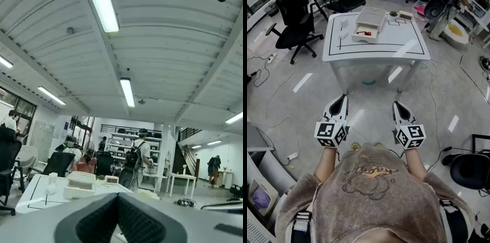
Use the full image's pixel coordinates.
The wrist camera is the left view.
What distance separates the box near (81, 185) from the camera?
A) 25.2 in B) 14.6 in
A
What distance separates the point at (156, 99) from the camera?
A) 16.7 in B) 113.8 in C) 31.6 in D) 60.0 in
B
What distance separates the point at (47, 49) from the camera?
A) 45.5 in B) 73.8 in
B
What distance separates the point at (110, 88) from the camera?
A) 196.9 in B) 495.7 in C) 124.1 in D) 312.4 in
C
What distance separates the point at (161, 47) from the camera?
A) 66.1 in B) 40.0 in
A
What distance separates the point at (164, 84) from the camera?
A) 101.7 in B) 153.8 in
A
